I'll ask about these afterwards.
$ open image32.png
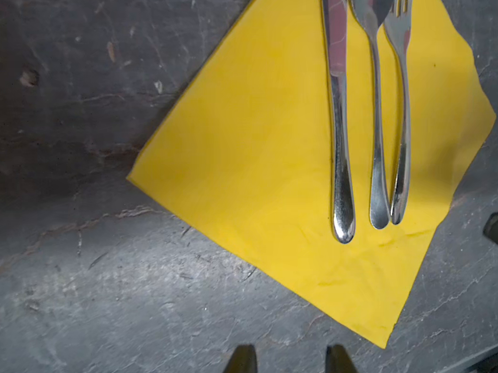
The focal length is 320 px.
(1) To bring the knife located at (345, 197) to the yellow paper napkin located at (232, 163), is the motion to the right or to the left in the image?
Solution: left
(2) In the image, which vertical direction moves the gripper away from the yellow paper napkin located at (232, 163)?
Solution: down
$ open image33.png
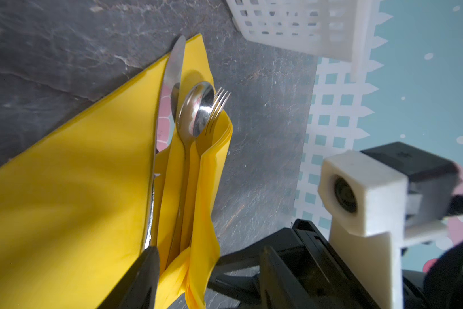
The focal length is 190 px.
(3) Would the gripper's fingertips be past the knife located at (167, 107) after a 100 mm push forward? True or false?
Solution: True
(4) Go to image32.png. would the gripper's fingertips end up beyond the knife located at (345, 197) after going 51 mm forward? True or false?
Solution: False
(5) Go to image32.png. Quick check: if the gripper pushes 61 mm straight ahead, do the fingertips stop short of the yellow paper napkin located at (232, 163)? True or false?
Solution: True
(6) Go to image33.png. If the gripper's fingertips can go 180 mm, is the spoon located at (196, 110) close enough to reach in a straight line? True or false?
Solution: True
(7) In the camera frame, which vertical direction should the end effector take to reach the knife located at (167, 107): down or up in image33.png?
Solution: up
